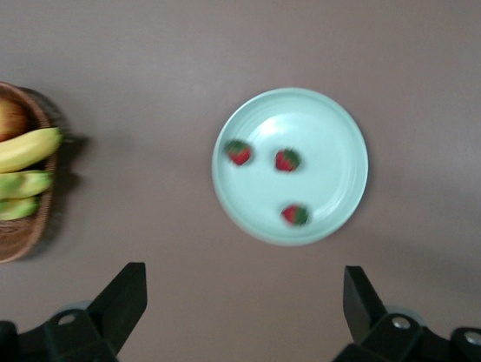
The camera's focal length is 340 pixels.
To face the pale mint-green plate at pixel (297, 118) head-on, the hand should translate 0.05 m to the right and 0.09 m up.
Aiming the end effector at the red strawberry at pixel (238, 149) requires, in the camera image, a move up.
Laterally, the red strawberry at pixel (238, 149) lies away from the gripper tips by 0.03 m to the left.
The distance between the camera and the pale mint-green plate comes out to 0.44 m.
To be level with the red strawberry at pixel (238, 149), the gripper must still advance 0.28 m.
